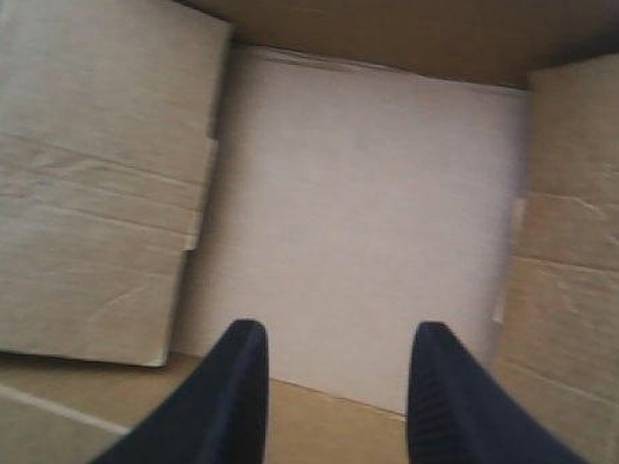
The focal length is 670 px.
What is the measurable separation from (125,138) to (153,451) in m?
0.236

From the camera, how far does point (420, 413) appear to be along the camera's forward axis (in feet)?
0.356

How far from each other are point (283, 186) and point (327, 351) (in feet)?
0.293

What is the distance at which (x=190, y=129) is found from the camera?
1.043 ft

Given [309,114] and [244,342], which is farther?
[309,114]

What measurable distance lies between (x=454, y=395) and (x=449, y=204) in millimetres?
251

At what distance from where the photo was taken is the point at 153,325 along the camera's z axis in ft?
1.059

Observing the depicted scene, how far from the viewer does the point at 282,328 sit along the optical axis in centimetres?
36.0

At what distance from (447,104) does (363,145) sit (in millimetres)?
48

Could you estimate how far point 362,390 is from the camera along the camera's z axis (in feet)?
1.117

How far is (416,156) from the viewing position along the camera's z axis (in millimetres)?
342

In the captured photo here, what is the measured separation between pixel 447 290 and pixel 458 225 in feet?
0.108

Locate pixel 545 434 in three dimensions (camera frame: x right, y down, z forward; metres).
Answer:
(0.029, 0.025, 0.084)

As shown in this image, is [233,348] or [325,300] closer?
[233,348]

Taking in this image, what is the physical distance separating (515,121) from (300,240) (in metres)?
0.126

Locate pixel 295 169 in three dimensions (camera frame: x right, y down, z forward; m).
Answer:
(-0.007, -0.033, 0.357)

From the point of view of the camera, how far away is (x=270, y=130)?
0.362 metres

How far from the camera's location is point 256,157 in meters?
0.362

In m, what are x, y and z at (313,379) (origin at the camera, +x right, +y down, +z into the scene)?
(0.002, 0.076, 0.353)

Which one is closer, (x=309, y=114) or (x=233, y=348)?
(x=233, y=348)

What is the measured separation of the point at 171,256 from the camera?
1.061 ft
